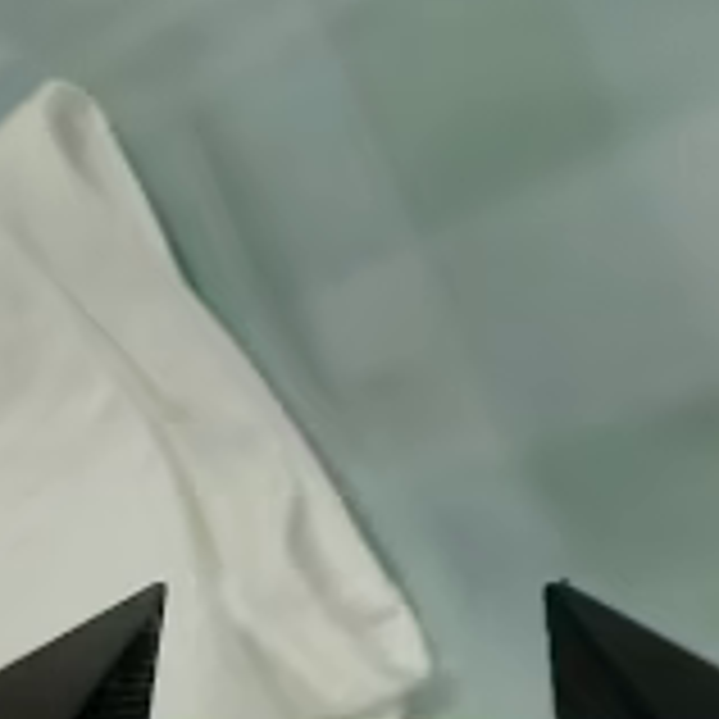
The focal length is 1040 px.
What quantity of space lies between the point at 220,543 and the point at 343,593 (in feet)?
0.10

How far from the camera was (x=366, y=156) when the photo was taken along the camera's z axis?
0.641 feet

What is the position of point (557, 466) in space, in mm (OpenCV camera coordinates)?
(36, 20, 192)

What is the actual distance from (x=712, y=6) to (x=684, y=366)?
57 millimetres

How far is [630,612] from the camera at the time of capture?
0.19m

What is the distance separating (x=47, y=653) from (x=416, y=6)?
0.408 feet

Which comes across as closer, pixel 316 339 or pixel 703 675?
pixel 703 675

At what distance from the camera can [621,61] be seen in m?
0.17

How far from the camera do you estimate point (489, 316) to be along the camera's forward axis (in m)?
0.19

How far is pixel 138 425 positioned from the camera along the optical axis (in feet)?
0.77

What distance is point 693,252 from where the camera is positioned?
17.3cm

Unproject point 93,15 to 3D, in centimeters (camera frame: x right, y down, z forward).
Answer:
(-5.5, -7.1, 21.9)

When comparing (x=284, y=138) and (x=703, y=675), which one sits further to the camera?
(x=284, y=138)

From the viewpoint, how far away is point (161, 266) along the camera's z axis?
22.4cm

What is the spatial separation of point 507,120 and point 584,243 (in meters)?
0.03

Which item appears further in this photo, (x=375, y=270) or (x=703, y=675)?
(x=375, y=270)

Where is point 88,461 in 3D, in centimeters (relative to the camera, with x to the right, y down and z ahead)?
(-6.3, 2.4, 24.1)

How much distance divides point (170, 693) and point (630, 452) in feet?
0.43

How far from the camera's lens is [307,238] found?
8.03 inches

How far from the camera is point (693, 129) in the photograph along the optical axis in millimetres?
169
